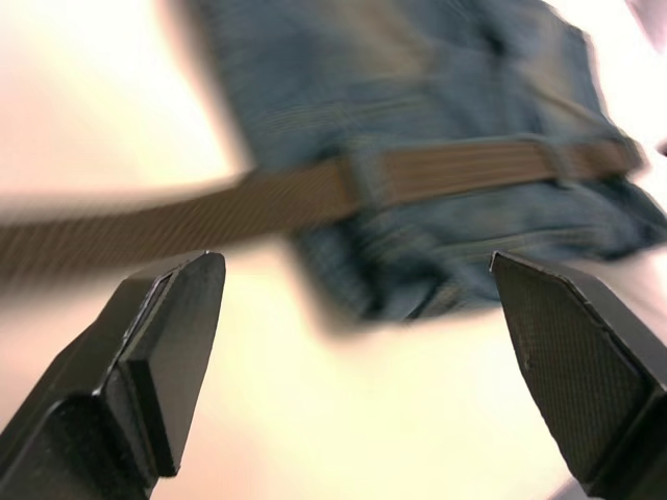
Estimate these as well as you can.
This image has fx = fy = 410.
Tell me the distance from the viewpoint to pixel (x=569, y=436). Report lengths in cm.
Along the camera's viewing axis, pixel (x=569, y=436) is 7.2 centimetres out.
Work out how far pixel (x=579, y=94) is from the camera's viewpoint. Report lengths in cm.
The camera sees pixel (x=579, y=94) at a depth of 44.1 centimetres.
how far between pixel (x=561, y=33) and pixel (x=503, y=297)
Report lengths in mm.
Taking depth into account, pixel (x=561, y=33) and pixel (x=503, y=297) are 513 millimetres apart.
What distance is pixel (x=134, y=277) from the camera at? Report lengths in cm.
Measured from the camera, pixel (x=134, y=277) is 7.3 centimetres away.
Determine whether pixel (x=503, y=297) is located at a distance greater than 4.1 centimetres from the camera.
Yes.
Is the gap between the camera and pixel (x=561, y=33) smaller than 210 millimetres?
No.
